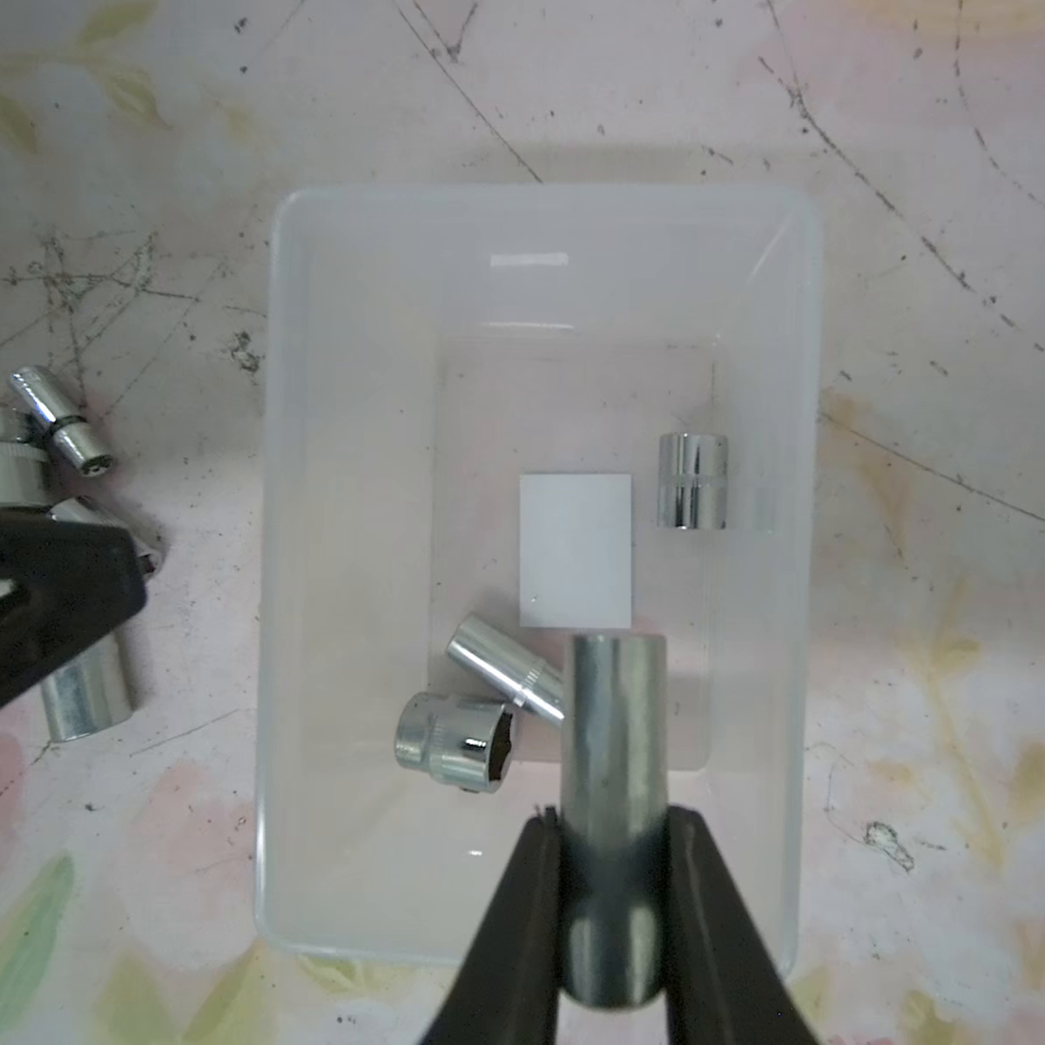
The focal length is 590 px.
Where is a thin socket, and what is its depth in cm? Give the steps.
Position in the image: (617, 665)
Edges: (562, 821), (665, 821)
Size in the image = 665 - 562 = 103 px
Physical size: about 1.5 cm
Distance from the camera = focal length * physical size / size in the image = 590 * 1.5 / 103 = 8.6 cm
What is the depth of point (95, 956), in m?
0.197
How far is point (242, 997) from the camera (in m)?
0.194
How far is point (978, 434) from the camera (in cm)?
17.9
